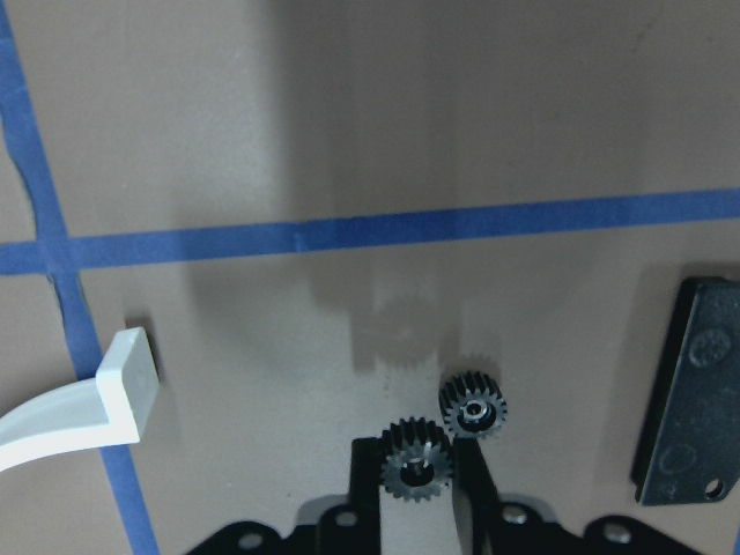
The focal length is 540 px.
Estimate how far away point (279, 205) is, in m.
0.158
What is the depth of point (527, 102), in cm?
15.2
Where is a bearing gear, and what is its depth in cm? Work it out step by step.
Pixel: (417, 459)
Opposite edges: (415, 419), (417, 501)
Span in pixels = sqrt((417 - 415)^2 + (501 - 419)^2) = 82 px
Real span ≈ 2.3 cm
Depth = focal length * real span / span in pixels = 540 * 2.3 / 82 = 15.1 cm
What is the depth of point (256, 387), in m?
0.180
